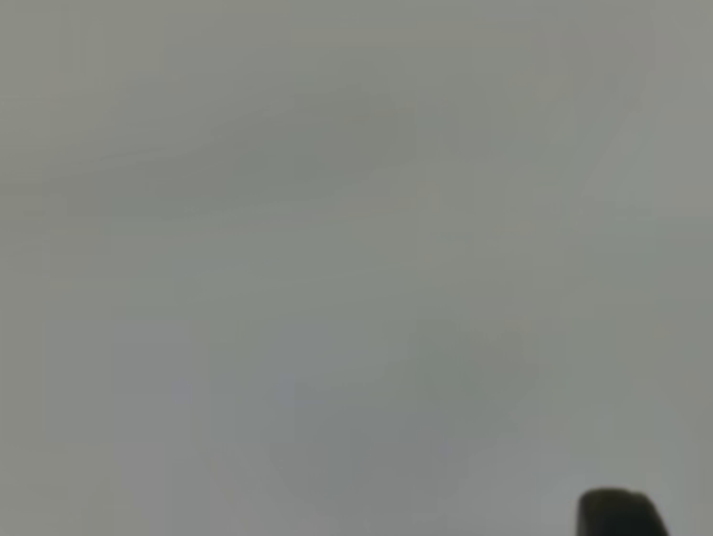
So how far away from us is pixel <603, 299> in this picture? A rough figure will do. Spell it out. Fifty-six centimetres
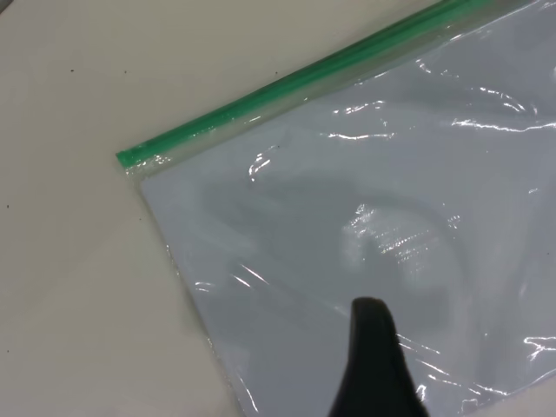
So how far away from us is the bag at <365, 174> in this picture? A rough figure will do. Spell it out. Thirty-three centimetres
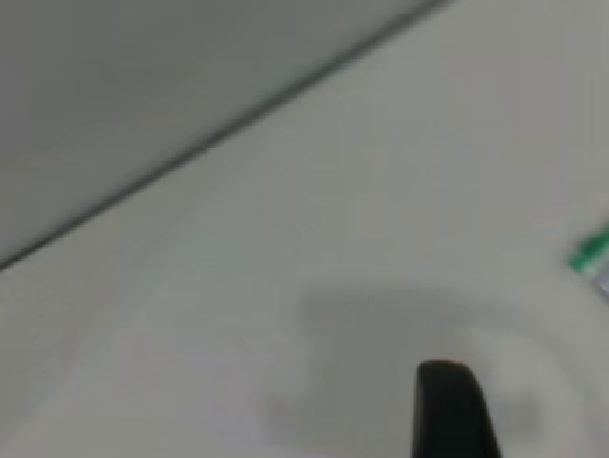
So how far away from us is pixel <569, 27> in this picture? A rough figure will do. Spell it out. Fifty-five centimetres
